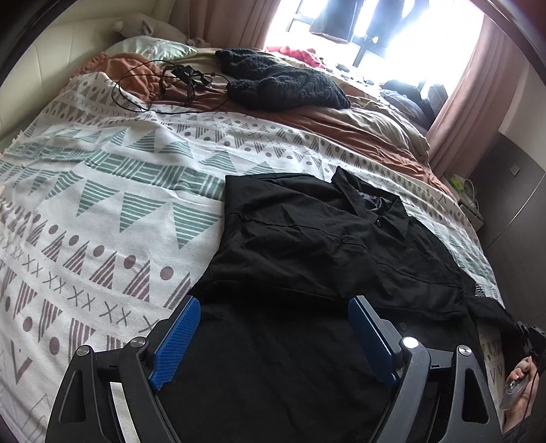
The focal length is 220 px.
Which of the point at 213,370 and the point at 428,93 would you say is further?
the point at 428,93

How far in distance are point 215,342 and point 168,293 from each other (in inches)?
2.60

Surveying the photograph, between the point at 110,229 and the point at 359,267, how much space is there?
30.2cm

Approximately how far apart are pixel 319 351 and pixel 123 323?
179 mm

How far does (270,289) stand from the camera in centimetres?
19.1

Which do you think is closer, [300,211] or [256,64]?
[300,211]

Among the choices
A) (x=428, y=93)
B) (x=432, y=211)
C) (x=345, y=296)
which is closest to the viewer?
(x=345, y=296)

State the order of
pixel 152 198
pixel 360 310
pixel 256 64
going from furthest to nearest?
pixel 256 64 > pixel 152 198 > pixel 360 310

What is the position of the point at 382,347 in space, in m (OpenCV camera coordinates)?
(0.047, 0.052, 0.071)

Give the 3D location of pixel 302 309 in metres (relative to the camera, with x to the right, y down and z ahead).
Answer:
(0.028, 0.084, 0.195)

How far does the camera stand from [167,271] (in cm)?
19.4

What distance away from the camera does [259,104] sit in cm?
56.9

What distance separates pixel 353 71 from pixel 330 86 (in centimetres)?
126.7

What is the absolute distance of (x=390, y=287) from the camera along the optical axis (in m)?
0.231

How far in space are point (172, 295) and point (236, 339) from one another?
0.074 m

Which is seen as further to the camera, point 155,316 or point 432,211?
point 432,211

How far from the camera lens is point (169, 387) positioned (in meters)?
0.111

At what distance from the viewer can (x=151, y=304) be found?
6.41 inches

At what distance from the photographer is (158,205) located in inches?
10.06

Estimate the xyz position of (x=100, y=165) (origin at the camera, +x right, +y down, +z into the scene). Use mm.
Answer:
(-290, -102, 270)

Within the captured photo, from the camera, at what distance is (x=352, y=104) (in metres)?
0.952

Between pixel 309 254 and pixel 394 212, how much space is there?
28.5 cm

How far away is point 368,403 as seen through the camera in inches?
5.23
